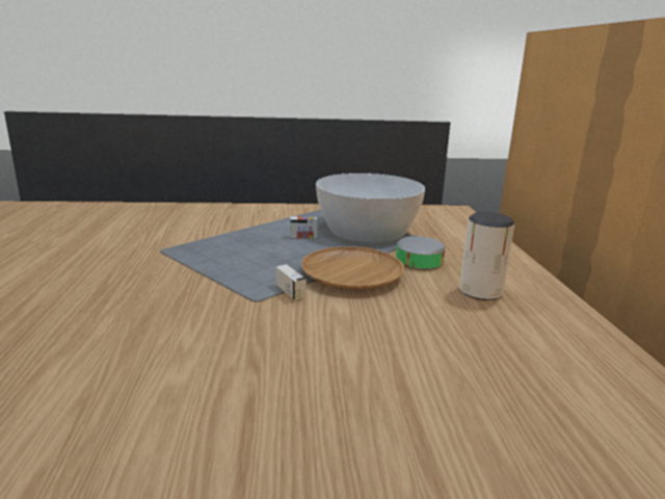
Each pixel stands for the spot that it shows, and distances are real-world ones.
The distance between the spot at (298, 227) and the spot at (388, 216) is 6.9 inches.
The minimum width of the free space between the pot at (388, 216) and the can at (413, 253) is 1.8 inches.
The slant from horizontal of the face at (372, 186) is 79°.
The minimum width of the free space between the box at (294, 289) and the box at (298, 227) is 8.3 inches.
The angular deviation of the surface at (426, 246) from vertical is 89°.
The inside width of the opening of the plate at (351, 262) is 6.4 inches.
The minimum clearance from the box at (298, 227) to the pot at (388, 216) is 0.7 inches.
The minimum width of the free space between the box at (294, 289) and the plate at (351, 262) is 1.1 inches.
